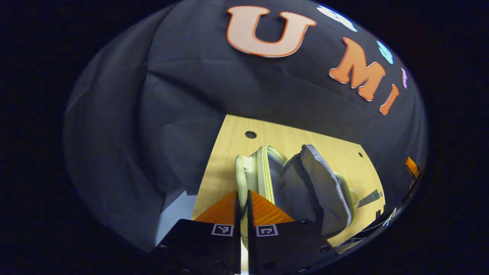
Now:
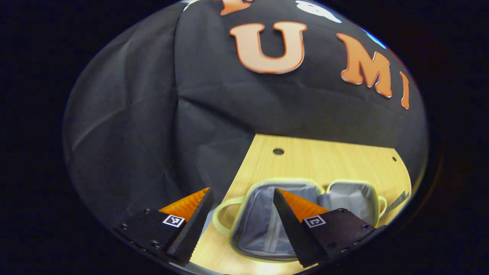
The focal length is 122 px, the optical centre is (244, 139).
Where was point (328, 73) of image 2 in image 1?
[317, 68]
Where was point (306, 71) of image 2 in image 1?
[296, 61]
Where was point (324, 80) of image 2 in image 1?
[310, 71]
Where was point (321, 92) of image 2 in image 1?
[303, 82]
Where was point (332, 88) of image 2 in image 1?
[315, 81]
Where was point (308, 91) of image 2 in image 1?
[290, 78]
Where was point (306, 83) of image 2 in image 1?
[291, 70]
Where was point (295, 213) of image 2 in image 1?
on the gripper
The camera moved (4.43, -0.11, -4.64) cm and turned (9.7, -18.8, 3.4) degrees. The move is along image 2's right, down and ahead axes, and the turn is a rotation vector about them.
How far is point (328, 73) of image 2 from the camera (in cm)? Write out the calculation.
Same point in image 1: (317, 68)
Lens distortion: too large to triangulate
Depth by eye ≈ 35.2 cm
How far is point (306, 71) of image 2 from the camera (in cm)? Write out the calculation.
Same point in image 1: (296, 61)
Lens distortion: too large to triangulate
Depth by eye ≈ 38.4 cm
